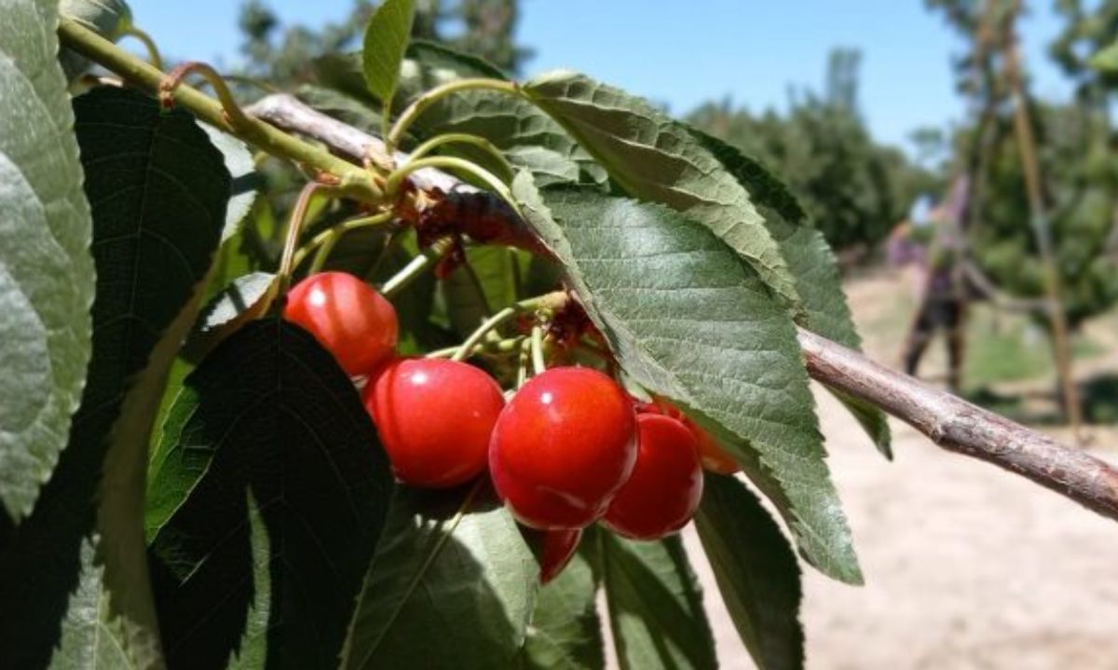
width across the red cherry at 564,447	21 mm.
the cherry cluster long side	69 mm.
